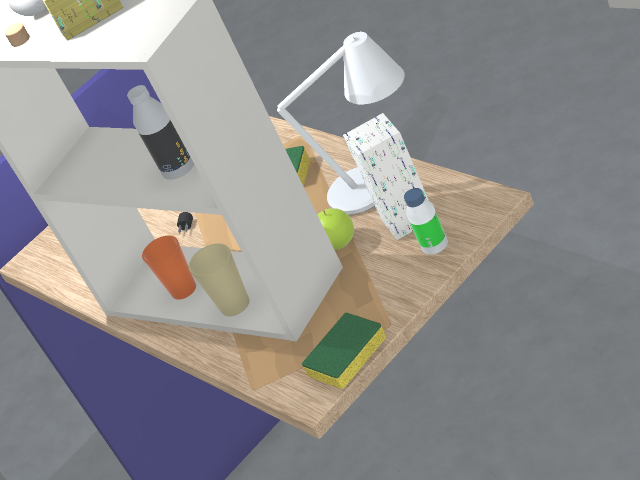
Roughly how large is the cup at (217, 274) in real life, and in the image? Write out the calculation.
Physical size ≈ 11.8 cm
Edge pixels: (204, 248), (237, 314)
Size in pixels = √((237 − 204)² + (314 − 248)²) = 74 px
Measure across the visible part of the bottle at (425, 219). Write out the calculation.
Physical size ≈ 4.2 cm
Edge pixels: (411, 226), (436, 215)
Size in pixels = √((436 − 411)² + (226 − 215)²) = 27 px
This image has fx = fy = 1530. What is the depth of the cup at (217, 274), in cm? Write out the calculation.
Depth = focal length × physical size / size in pixels = 1530 × 11.8 / 74 = 244.0 cm
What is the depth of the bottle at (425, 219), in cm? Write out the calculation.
Depth = focal length × physical size / size in pixels = 1530 × 4.2 / 27 = 238.0 cm
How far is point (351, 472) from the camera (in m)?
3.23
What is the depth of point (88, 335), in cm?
298.8
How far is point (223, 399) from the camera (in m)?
3.29
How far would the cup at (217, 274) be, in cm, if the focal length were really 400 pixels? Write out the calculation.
Depth = focal length × physical size / size in pixels = 400 × 11.8 / 74 = 63.8 cm
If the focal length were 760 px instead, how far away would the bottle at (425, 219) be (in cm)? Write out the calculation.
Depth = focal length × physical size / size in pixels = 760 × 4.2 / 27 = 118.2 cm
